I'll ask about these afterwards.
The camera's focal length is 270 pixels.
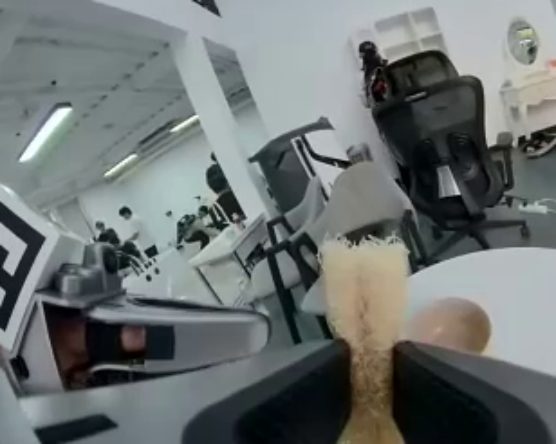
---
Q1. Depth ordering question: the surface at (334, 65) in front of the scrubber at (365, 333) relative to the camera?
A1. No.

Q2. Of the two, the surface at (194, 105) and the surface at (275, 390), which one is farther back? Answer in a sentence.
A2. In this photo, of the surface at (194, 105) and the surface at (275, 390), the more distant one is the surface at (194, 105).

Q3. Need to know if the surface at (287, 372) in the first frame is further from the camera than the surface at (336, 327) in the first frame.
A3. No.

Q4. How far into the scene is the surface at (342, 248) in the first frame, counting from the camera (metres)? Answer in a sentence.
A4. The surface at (342, 248) in the first frame is at a depth of 0.108 meters.

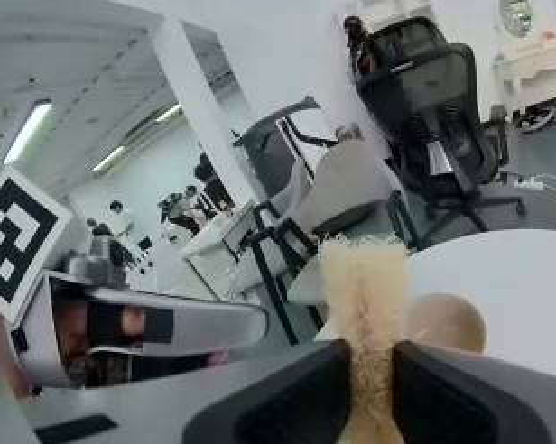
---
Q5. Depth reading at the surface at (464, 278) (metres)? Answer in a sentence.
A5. From where the picture was taken, the surface at (464, 278) is about 0.312 meters away.

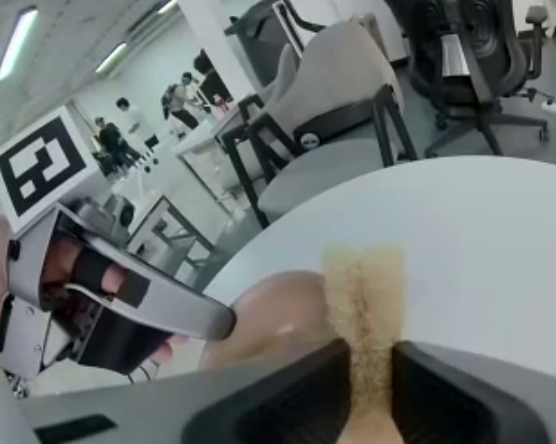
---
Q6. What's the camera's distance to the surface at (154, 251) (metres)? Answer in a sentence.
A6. The camera is separated from the surface at (154, 251) by 1.882 meters.

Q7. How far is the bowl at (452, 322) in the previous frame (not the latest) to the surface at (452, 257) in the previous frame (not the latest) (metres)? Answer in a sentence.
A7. The bowl at (452, 322) in the previous frame (not the latest) and the surface at (452, 257) in the previous frame (not the latest) are 0.151 meters apart.

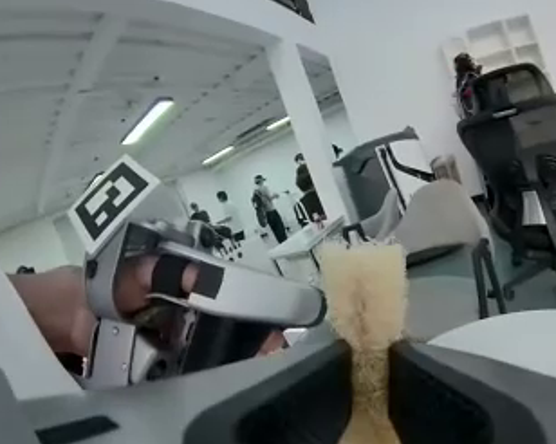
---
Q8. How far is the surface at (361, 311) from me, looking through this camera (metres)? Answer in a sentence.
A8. The surface at (361, 311) has a depth from the camera of 0.101 meters.

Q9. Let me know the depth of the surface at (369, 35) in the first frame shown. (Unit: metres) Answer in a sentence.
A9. Along the camera's viewing axis, the surface at (369, 35) in the first frame shown is 2.518 meters out.

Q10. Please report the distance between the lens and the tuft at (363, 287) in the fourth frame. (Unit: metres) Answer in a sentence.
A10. The estimated depth of the tuft at (363, 287) in the fourth frame from the camera is 0.101 meters.

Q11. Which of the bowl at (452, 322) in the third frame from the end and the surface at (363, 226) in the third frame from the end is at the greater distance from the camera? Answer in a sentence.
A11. Ranking the bowl at (452, 322) in the third frame from the end and the surface at (363, 226) in the third frame from the end by depth, the farther comes out as the surface at (363, 226) in the third frame from the end.

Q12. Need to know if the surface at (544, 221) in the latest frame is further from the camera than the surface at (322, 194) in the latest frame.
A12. No.

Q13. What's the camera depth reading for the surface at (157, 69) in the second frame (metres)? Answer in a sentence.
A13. The depth of the surface at (157, 69) in the second frame is 3.789 meters.

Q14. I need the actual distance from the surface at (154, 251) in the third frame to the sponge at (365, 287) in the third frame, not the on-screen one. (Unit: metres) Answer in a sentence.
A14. The 3D distance between the surface at (154, 251) in the third frame and the sponge at (365, 287) in the third frame comes to 1.986 meters.

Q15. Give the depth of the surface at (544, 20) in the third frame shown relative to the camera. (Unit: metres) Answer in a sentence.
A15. From where the picture was taken, the surface at (544, 20) in the third frame shown is about 0.536 meters away.

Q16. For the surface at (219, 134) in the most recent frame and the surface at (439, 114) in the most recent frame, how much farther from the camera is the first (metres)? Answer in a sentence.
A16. How much farther the surface at (219, 134) in the most recent frame is than the surface at (439, 114) in the most recent frame from the camera: 3.256 meters.

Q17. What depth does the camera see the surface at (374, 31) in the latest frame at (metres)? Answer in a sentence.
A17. As far as I can tell, the surface at (374, 31) in the latest frame is 2.668 meters from the camera.

